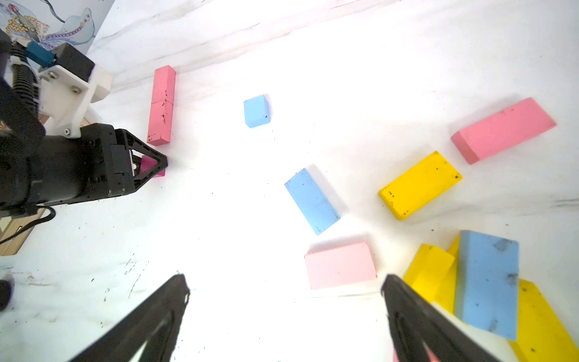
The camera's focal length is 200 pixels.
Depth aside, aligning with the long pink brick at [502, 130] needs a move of 187 mm right and 42 mm up.
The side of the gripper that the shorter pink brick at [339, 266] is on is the right.
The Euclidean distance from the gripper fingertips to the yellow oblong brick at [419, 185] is 155 mm.
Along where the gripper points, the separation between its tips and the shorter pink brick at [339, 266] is 68 mm.
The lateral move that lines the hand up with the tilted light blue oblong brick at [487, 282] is 143 mm right.
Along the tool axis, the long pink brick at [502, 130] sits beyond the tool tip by 109 mm.
